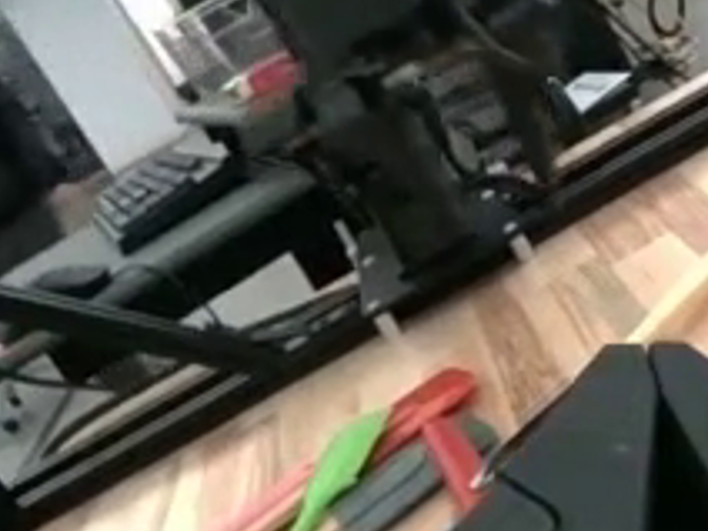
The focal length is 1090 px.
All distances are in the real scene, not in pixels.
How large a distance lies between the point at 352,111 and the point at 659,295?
9.64 inches

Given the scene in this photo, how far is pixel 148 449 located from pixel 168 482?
0.06m

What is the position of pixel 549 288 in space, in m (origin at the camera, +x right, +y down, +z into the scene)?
(0.125, 0.015, 0.676)

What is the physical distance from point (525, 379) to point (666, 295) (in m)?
0.09

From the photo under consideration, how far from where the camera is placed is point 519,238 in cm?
74.6

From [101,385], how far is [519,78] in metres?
0.60

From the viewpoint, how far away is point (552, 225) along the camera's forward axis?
75.6 cm

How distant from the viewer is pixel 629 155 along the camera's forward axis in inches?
29.91

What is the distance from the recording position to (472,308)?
72.0 cm

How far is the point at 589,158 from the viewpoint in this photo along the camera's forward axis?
2.638ft

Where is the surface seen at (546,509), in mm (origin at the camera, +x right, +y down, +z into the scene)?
(12, 16, 69)

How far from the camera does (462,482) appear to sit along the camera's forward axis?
0.49 metres

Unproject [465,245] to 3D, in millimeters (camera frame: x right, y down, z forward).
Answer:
(81, -14, 759)

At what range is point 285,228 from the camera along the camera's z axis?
109.3cm

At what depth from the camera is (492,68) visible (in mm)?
470

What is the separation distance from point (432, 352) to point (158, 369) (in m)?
0.34

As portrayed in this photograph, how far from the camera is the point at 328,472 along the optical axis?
581mm
